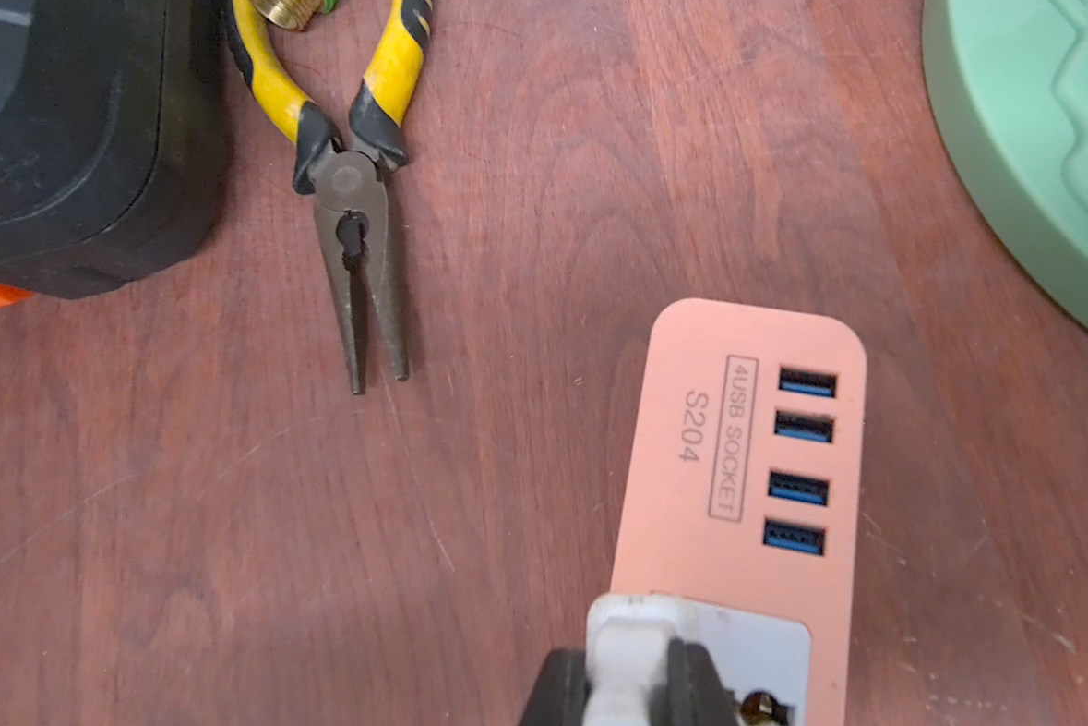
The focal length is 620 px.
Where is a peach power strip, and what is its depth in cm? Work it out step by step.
Pixel: (736, 533)
Opposite edges: (610, 586), (851, 602)
Span in pixels = √((851 − 610)² + (602 − 586)²) = 242 px
Actual span ≈ 5.1 cm
Depth = focal length × actual span / span in pixels = 620 × 5.1 / 242 = 13.1 cm
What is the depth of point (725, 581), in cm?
13.2
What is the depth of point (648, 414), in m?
0.14
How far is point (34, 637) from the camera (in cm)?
17.5
